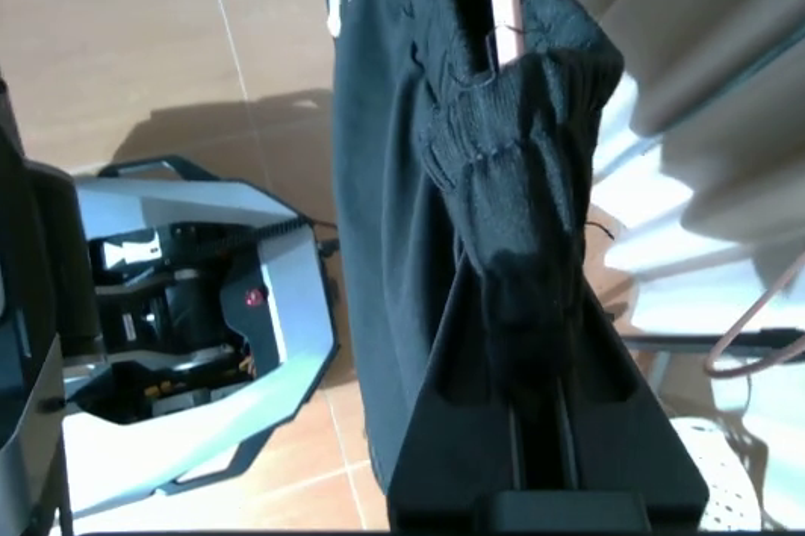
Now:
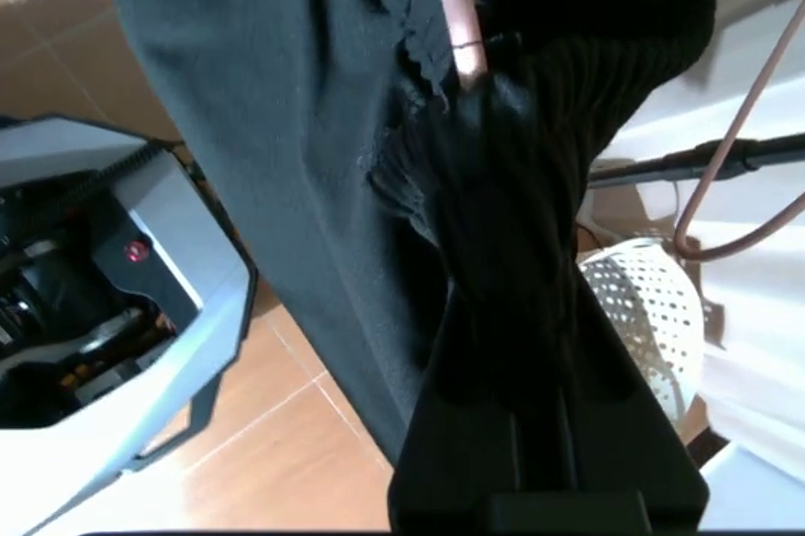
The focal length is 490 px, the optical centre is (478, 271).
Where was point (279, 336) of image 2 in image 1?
[332, 415]
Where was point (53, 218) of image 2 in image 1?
[206, 254]
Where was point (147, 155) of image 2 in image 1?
[294, 225]
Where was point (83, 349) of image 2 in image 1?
[176, 367]
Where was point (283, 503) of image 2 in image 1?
out of view
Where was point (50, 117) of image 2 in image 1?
[239, 181]
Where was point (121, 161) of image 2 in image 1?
[274, 225]
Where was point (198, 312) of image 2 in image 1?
[279, 365]
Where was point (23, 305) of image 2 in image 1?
[150, 316]
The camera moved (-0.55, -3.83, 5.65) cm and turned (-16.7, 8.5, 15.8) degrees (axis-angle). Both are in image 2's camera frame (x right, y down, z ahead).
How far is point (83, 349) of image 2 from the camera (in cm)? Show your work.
Match in image 1: (176, 367)
Lens distortion: small
Without the rotation = (176, 367) rotated by (16.7, -8.5, -15.8) degrees = (103, 321)
Disparity in y = 321 - 349 = -28 px
Pixels from centre = 321 - 271 = 50 px
Depth = (focal length * move down - pixels from centre * move ahead) / disparity = (490 * (-3.83) - 50 * 5.65) / (-28) = (-1876.7 - 282.5) / (-28) = -2159.2 / (-28) = 77.1 cm
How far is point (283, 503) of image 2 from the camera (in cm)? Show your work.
Match in image 1: out of view, so can't triangulate
Estimated depth ≈ 114.6 cm
